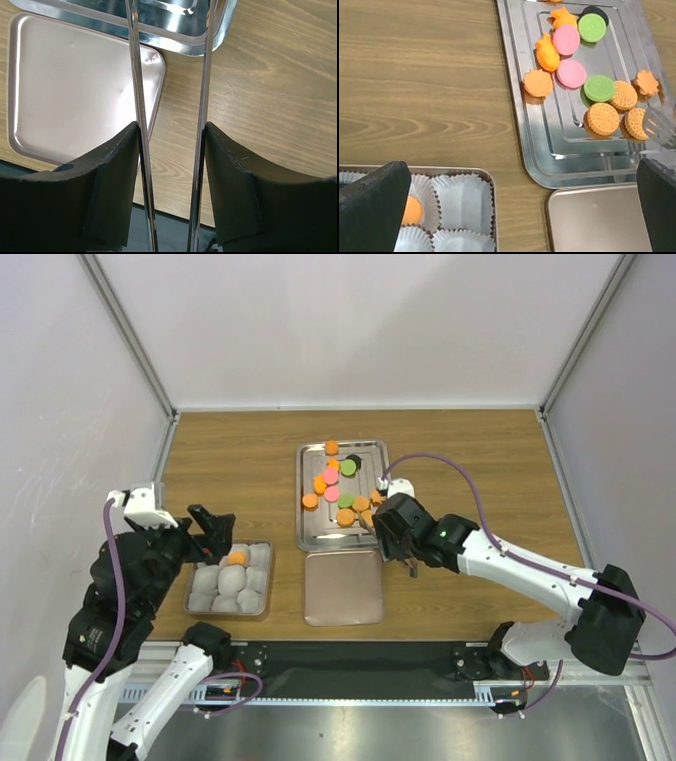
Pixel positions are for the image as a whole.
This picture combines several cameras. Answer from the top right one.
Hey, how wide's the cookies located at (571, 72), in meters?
0.042 m.

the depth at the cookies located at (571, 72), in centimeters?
56.7 cm.

